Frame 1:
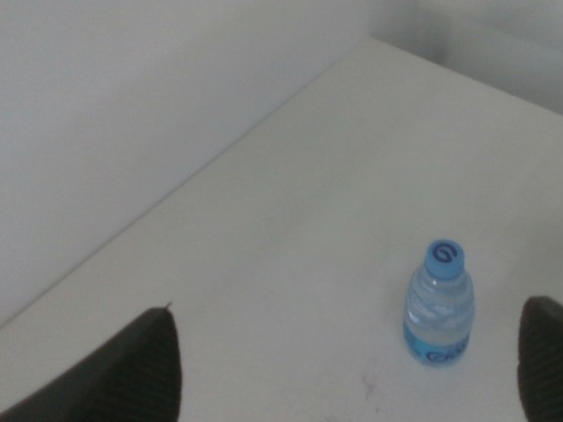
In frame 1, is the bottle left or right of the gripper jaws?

right

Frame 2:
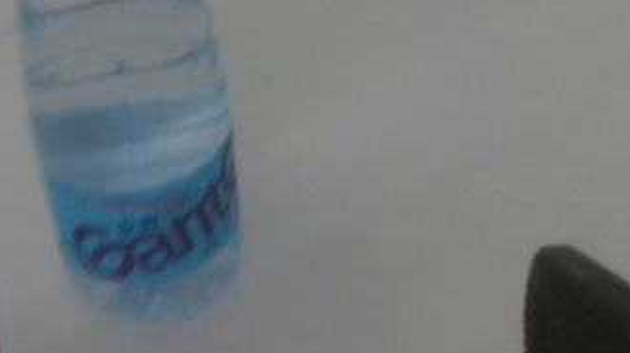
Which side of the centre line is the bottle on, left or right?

left

